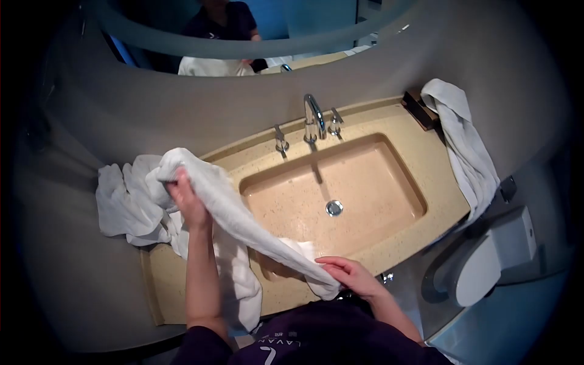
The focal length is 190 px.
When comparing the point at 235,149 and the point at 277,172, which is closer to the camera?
the point at 235,149

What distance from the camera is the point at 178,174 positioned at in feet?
0.791

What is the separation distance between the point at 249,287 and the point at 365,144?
0.672 metres

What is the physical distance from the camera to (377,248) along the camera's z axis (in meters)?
0.475

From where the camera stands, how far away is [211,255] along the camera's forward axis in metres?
0.293

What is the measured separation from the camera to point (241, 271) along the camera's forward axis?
42.3 centimetres

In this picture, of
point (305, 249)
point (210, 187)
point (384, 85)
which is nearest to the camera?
point (210, 187)

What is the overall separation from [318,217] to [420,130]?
22.01 inches

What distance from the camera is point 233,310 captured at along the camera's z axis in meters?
0.394

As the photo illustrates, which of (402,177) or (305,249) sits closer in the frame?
(305,249)

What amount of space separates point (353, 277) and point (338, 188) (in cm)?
41.8

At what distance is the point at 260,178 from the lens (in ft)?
2.356

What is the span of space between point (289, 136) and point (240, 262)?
448 millimetres

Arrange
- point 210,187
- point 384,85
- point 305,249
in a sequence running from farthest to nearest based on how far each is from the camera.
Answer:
point 384,85, point 305,249, point 210,187

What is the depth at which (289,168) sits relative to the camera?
722 mm

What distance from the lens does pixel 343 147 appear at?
739 mm

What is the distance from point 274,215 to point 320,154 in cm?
29.7

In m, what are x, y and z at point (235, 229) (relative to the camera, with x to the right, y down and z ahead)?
(-0.099, 0.074, 0.278)

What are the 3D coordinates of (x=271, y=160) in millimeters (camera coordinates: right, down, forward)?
(-91, -75, 631)

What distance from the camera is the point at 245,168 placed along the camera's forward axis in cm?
62.7

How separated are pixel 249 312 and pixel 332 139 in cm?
61.5

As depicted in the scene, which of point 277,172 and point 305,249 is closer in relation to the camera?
point 305,249

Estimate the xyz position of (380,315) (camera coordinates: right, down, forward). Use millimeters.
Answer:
(164, 262, 275)
